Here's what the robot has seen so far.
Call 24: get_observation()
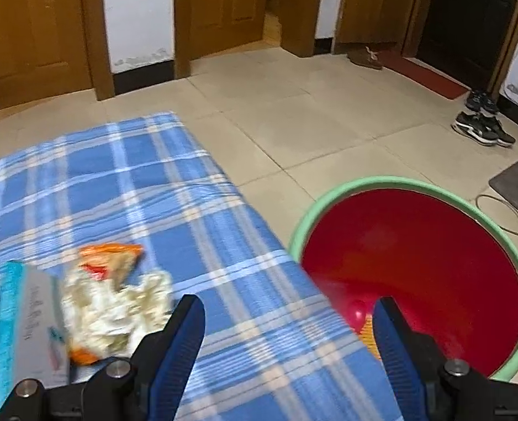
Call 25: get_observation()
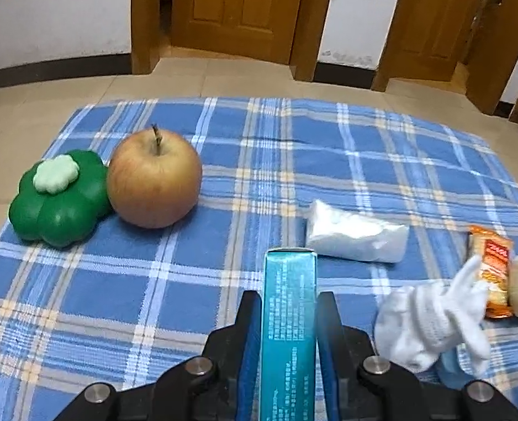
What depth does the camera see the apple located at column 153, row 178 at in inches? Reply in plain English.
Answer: About 8.1 inches from the camera.
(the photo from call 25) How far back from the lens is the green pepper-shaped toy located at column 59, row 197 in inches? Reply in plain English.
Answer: 8.5 inches or so.
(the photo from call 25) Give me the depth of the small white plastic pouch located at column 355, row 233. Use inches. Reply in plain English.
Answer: 8.7 inches, roughly.
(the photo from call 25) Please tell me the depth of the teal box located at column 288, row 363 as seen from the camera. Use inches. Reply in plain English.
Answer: 4.2 inches from the camera.
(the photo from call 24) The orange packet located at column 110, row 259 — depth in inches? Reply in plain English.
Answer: About 8.9 inches.
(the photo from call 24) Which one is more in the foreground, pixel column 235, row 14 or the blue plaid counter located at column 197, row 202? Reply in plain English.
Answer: The blue plaid counter located at column 197, row 202, it seems.
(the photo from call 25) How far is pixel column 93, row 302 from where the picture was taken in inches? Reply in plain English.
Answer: 7.5 inches or so.
